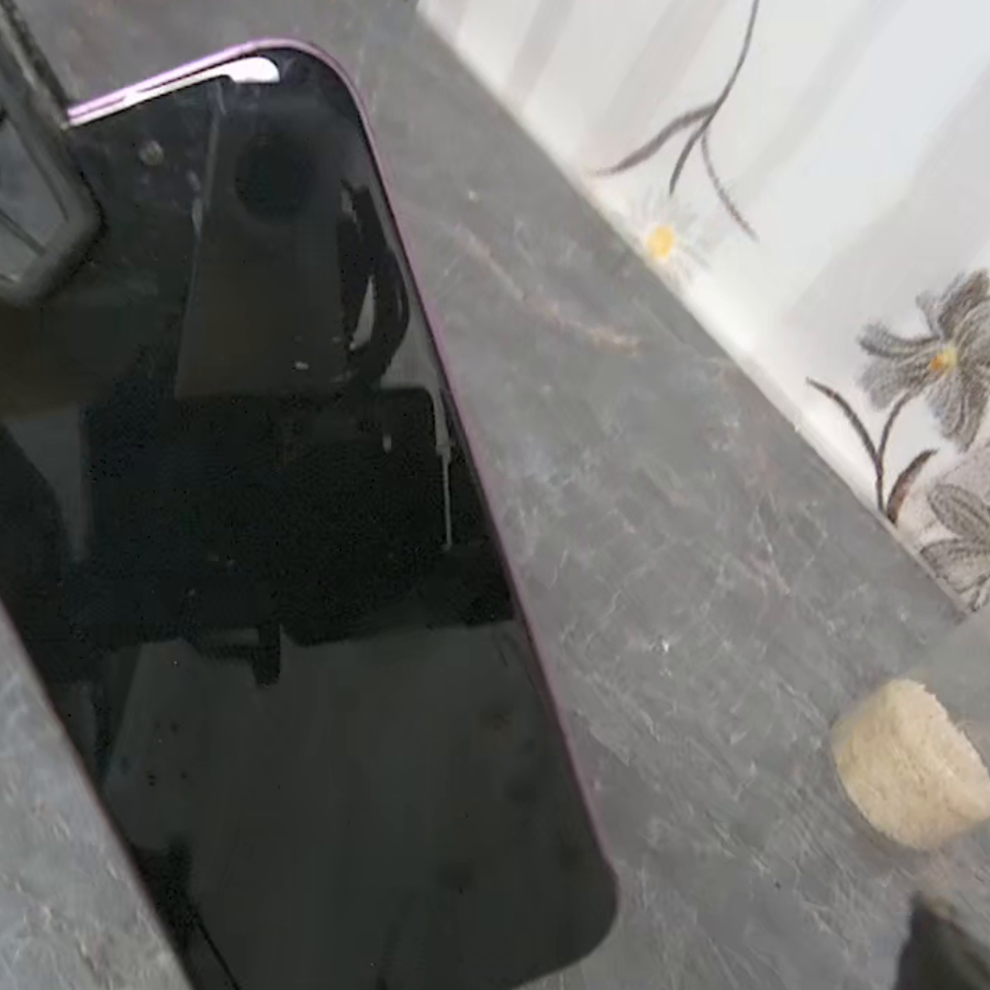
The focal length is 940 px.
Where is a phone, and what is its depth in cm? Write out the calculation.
Pixel: (199, 451)
Edge pixels: (30, 663), (476, 470)
Size in pixels = √((476 − 30)² + (663 − 470)²) = 486 px
Physical size ≈ 7.0 cm
Distance from the camera = focal length × physical size / size in pixels = 940 × 7.0 / 486 = 13.5 cm
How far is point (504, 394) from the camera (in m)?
0.501
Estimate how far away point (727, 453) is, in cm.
53.8
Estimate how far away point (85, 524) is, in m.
0.133
